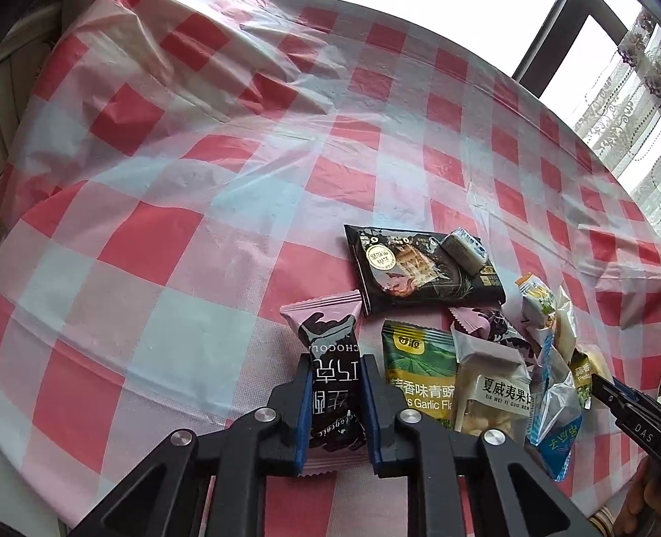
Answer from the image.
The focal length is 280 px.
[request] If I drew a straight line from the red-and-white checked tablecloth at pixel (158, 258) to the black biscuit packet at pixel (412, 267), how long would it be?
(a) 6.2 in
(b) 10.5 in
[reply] (a)
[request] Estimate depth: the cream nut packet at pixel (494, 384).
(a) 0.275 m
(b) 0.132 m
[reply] (b)
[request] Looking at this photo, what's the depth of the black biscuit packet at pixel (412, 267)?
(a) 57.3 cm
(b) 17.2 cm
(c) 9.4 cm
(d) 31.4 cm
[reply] (b)
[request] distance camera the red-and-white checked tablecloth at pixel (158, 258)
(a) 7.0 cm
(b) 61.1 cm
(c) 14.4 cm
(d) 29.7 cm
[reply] (c)
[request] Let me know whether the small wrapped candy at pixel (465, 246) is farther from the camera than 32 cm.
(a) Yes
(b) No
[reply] (b)
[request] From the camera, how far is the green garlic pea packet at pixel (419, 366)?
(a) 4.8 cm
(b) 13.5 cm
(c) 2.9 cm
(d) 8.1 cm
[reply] (b)
